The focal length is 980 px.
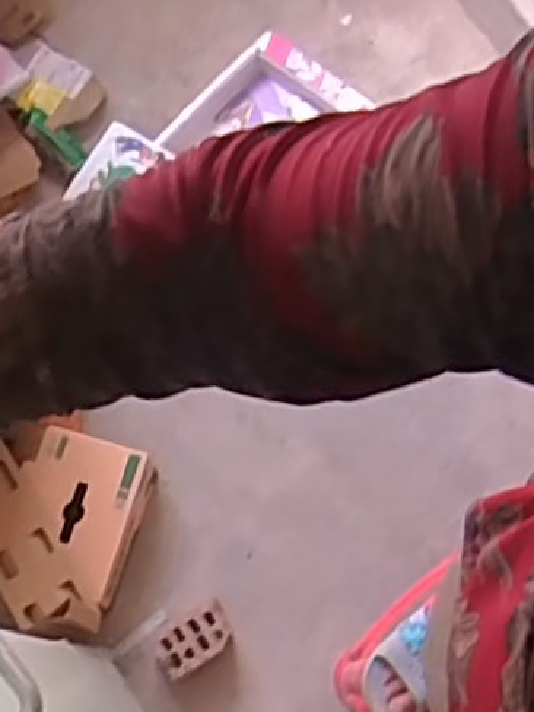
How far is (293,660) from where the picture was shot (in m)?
1.871

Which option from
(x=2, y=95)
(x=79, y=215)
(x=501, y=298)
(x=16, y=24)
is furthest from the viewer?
(x=16, y=24)

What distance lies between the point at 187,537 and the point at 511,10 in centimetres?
148.7

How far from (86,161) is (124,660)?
1.107 m

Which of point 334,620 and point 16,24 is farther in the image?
point 16,24

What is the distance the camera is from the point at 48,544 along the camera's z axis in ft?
5.949

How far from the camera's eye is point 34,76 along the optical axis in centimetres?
232.7

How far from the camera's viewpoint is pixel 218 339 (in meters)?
0.372

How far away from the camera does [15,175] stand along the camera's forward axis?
220.7cm

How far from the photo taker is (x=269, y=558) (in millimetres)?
1937

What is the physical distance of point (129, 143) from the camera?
7.243 ft

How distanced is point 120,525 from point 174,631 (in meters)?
0.222

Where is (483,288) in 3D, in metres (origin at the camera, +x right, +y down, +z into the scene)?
(0.059, -0.018, 0.263)

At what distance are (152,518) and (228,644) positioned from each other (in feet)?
0.925

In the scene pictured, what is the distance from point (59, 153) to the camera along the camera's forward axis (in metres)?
2.197

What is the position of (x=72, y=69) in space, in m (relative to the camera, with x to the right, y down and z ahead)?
(-0.478, -0.705, 2.409)

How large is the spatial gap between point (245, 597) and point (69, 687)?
0.424 metres

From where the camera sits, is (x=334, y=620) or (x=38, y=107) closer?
(x=334, y=620)

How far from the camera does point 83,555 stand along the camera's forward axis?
6.028 ft

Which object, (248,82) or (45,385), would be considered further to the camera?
(248,82)

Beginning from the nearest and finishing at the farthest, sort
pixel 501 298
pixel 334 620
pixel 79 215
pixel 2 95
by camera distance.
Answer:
pixel 501 298, pixel 79 215, pixel 334 620, pixel 2 95

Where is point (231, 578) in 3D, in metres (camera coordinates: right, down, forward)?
(-0.070, 0.436, 1.913)

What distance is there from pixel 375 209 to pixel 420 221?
18 millimetres
